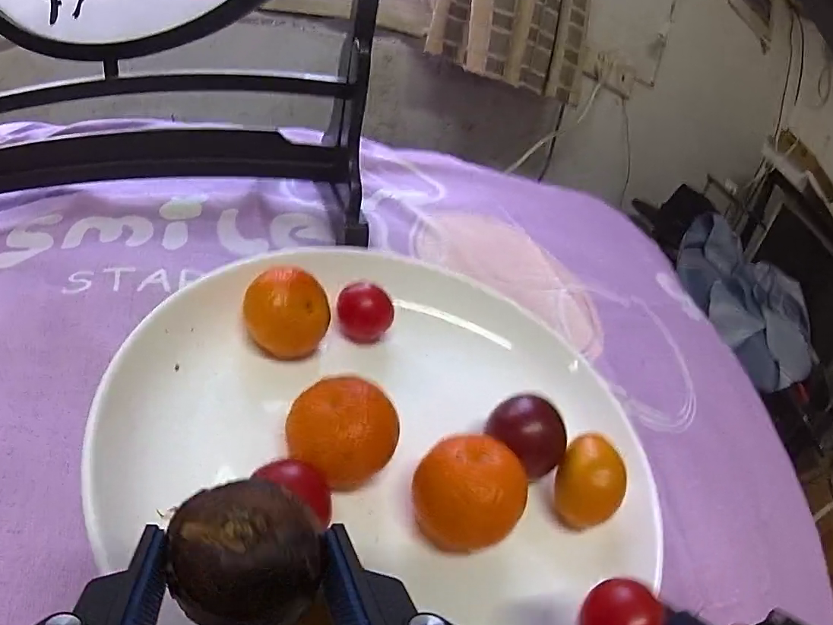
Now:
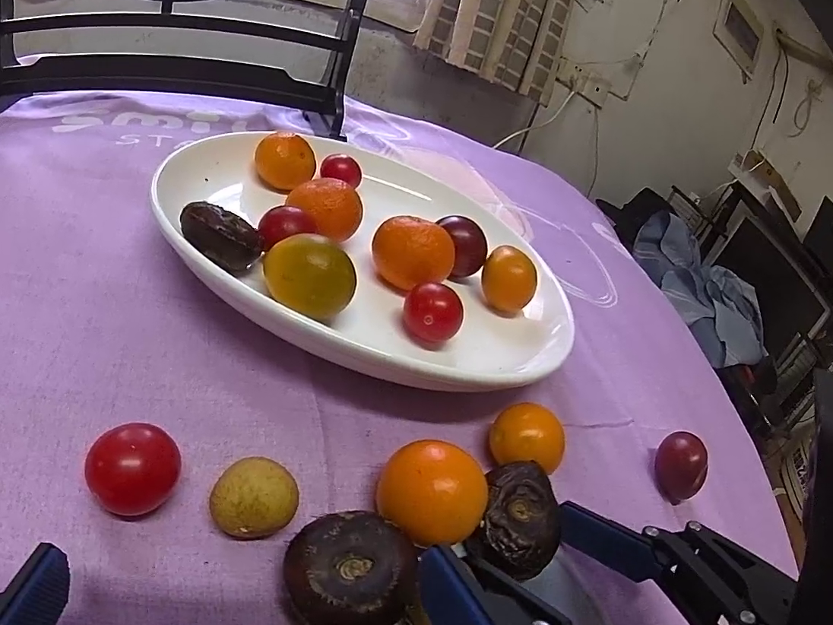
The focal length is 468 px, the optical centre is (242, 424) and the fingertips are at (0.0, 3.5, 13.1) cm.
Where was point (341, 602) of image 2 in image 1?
out of view
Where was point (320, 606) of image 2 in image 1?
out of view
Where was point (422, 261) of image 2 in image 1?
[482, 523]
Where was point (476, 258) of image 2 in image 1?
[551, 460]
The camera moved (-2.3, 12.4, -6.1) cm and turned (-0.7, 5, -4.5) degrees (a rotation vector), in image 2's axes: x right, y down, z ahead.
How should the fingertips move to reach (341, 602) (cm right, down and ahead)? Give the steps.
Match in image 1: out of view, so can't triangulate
Depth ≈ 12.5 cm
Right of the camera ≈ 2.8 cm
Down from the camera ≈ 5.1 cm
Offset = (right, down, depth) − fingertips = (2.8, 5.1, 12.5) − (0.0, 3.5, 13.1) = (2.8, 1.6, -0.6) cm
Between the fingers? maybe
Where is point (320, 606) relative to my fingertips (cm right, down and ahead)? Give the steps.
Match in image 1: out of view, so can't triangulate
Depth ≈ 12.5 cm
Right of the camera ≈ 2.2 cm
Down from the camera ≈ 5.2 cm
Offset = (right, down, depth) − fingertips = (2.2, 5.2, 12.5) − (0.0, 3.5, 13.1) = (2.2, 1.7, -0.6) cm
Between the fingers? maybe
